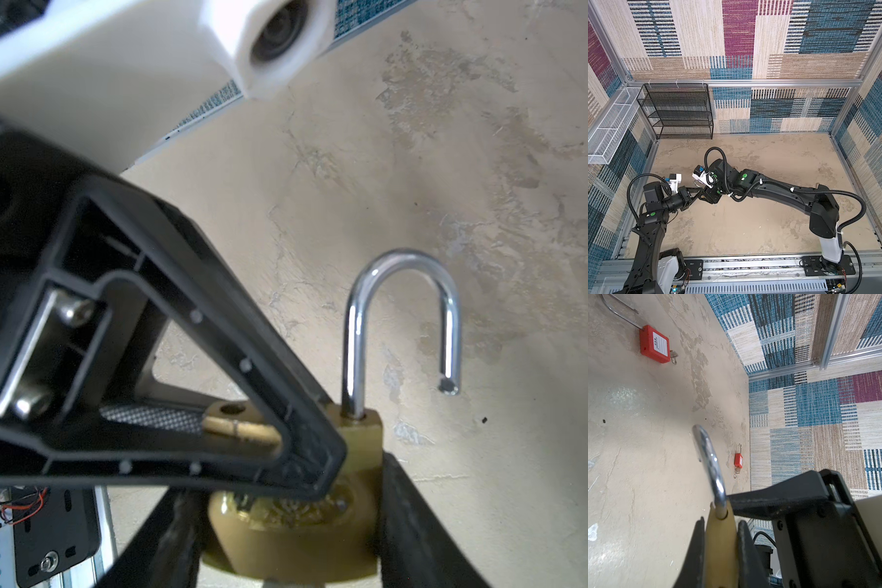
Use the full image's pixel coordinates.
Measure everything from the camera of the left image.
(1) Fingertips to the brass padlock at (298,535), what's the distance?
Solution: 1.5 centimeters.
